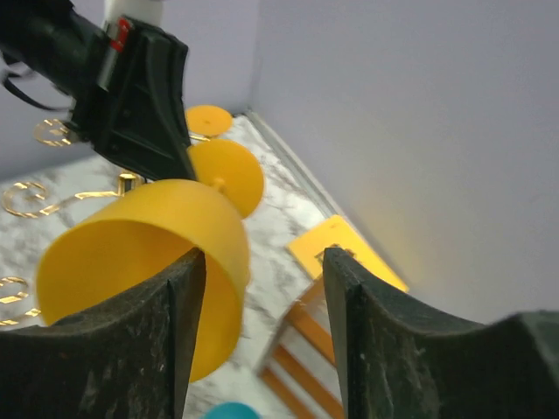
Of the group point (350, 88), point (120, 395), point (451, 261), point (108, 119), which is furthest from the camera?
point (350, 88)

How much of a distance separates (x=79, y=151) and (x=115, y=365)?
0.840 metres

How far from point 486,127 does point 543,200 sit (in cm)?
11.7

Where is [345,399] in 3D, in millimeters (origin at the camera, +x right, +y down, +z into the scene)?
(21, 60, 108)

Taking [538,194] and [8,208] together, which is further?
[8,208]

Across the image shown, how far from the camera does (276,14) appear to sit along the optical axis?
0.730 metres

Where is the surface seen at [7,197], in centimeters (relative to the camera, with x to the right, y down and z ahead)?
(-54.2, -2.4, 67.9)

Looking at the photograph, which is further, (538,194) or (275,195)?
(275,195)

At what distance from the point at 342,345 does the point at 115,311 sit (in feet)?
0.226

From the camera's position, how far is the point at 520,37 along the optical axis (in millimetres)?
388

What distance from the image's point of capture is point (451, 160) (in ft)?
1.692

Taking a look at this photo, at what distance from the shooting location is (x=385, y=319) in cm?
7.2

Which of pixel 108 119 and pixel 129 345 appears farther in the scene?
pixel 108 119

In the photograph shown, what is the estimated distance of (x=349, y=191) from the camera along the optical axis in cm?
75.0

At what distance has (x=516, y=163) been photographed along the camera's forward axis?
43.9cm

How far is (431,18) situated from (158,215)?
19.29 inches

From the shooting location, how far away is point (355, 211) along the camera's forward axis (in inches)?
29.83

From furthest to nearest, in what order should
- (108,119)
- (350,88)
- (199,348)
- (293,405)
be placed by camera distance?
1. (350,88)
2. (293,405)
3. (108,119)
4. (199,348)

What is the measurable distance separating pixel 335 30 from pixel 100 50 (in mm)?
487

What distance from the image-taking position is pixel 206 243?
5.51 inches

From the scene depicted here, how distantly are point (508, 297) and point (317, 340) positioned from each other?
1.226ft

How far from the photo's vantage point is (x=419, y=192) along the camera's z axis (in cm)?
59.0

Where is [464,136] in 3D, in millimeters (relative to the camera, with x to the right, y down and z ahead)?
(263, -103, 486)
